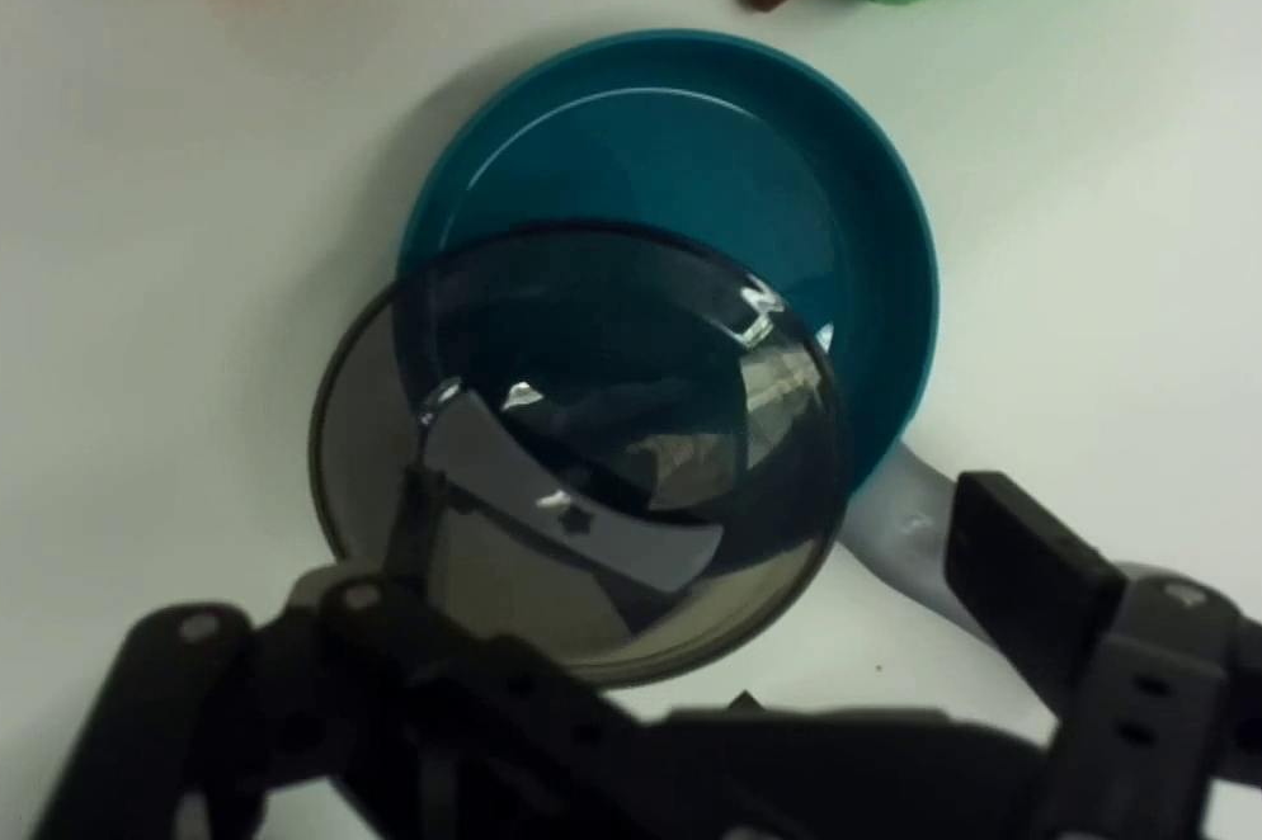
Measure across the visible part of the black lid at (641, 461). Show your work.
True size ≈ 10.9 cm
Opposite edges: (345, 337), (828, 540)
Apparent size = sqrt((828 - 345)^2 + (540 - 337)^2) = 524 px
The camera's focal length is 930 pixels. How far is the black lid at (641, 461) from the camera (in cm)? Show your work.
Distance from the camera = focal length * true size / apparent size = 930 * 10.9 / 524 = 19.3 cm
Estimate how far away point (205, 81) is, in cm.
20.1
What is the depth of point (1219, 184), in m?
0.224
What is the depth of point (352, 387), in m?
0.190
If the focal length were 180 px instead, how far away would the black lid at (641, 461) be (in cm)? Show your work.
Distance from the camera = focal length * true size / apparent size = 180 * 10.9 / 524 = 3.7 cm
